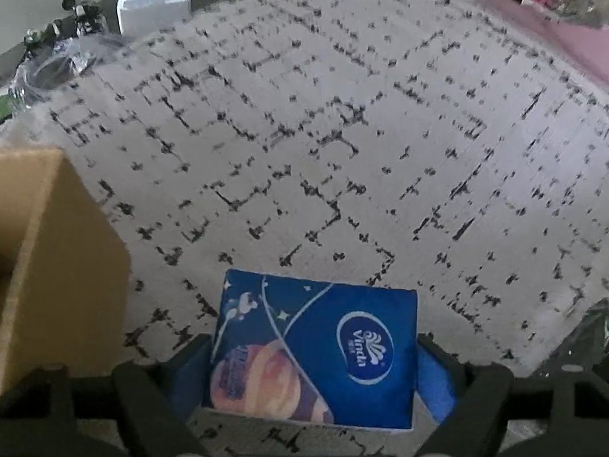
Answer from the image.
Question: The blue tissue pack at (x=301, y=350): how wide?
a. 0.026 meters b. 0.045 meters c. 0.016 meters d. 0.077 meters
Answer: b

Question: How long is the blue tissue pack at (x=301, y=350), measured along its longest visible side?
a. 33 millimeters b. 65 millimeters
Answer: b

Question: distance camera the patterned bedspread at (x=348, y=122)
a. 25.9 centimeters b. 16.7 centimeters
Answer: a

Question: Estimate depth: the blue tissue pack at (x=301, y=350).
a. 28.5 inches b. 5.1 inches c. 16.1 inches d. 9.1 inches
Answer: b

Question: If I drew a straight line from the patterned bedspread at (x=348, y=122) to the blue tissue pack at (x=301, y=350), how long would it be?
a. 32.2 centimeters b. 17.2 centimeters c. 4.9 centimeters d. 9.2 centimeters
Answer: b

